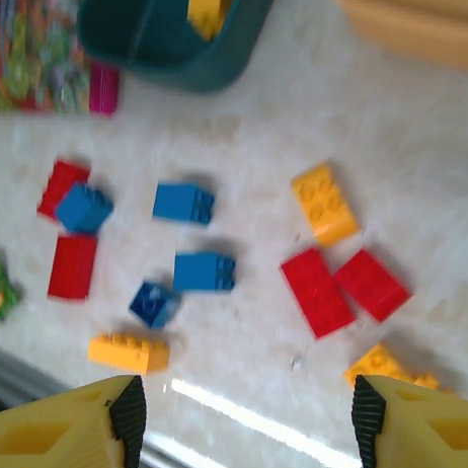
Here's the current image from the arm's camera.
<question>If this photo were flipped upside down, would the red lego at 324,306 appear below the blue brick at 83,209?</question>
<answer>No.</answer>
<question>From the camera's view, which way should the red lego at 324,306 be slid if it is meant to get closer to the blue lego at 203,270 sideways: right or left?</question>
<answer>Left.</answer>
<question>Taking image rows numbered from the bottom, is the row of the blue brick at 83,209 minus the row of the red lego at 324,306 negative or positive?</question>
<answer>Positive.</answer>
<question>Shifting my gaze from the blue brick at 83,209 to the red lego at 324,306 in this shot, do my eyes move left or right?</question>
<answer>Right.</answer>
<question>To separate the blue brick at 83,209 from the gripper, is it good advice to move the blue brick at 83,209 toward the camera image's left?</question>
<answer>Yes.</answer>
